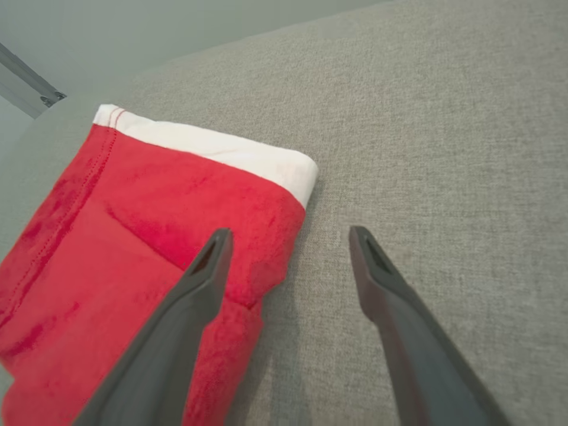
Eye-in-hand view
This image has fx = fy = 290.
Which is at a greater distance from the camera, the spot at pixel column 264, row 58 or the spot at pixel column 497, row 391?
spot at pixel column 264, row 58
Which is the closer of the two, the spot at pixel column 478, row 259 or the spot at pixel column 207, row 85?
spot at pixel column 478, row 259
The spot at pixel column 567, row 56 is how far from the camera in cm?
15.5
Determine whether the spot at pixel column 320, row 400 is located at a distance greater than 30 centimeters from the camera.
No
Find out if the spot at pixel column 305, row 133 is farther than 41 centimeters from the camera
No
